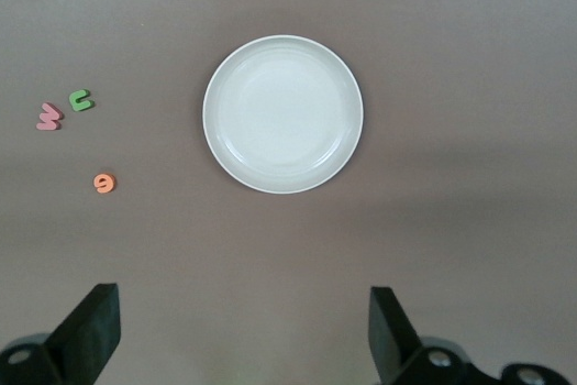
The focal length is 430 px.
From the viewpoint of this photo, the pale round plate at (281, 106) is 54.4 cm away.
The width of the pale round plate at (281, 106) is 19.7 cm.
